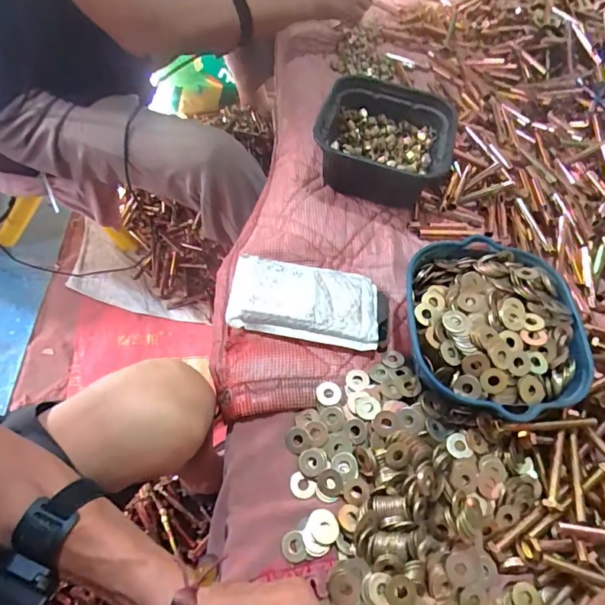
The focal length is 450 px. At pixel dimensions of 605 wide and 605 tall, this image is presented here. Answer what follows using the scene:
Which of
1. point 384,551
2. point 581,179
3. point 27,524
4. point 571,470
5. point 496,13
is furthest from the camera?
point 496,13

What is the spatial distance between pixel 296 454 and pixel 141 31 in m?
0.617

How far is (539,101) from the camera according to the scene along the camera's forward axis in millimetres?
761

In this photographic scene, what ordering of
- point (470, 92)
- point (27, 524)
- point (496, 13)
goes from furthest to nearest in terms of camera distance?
point (496, 13)
point (470, 92)
point (27, 524)

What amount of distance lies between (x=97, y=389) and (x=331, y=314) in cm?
24.1

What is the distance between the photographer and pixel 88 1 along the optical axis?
2.047ft

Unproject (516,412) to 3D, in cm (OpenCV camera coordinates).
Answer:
(20.1, 10.3, 42.3)

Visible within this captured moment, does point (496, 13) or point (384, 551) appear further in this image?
point (496, 13)

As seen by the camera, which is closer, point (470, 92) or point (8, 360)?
point (470, 92)

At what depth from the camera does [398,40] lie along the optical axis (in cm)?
91.5

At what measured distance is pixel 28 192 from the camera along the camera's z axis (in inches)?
33.52

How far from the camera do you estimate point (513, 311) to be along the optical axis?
1.512ft

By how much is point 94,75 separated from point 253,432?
59.0 cm

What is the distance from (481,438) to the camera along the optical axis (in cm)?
43.7

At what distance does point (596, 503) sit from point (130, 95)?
834mm

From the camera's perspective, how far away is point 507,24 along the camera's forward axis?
867mm

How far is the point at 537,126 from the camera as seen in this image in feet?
2.343

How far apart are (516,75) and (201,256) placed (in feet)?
2.370

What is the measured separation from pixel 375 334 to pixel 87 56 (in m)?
0.572

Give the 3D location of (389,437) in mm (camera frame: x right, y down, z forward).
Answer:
(82, 126, 422)

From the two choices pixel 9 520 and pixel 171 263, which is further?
pixel 171 263

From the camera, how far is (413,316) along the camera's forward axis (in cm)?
46.1

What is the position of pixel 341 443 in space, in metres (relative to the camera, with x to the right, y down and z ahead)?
(0.038, 0.138, 0.441)
